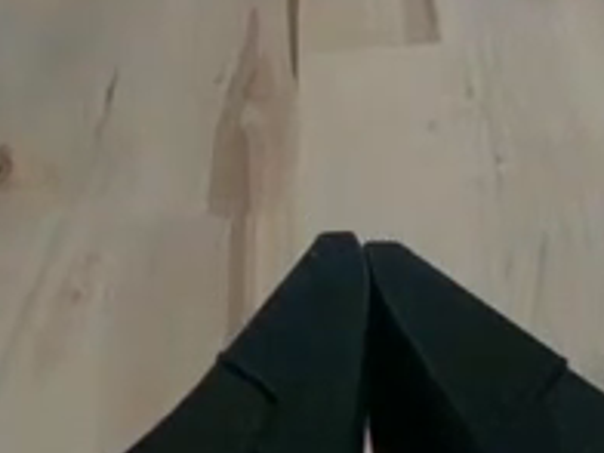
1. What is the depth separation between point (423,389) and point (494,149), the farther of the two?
I'd say 0.189 metres.
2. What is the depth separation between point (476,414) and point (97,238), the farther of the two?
I'd say 0.189 metres.
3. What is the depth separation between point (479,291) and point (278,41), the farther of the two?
I'd say 0.064 metres.
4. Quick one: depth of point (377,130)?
0.276 metres or so.
